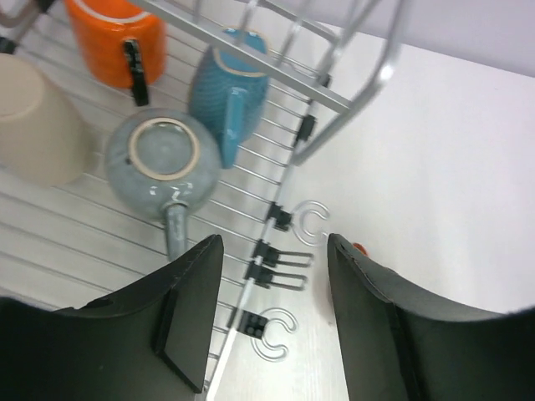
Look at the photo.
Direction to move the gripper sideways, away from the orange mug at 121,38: right.
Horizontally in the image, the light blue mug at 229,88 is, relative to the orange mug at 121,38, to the right.
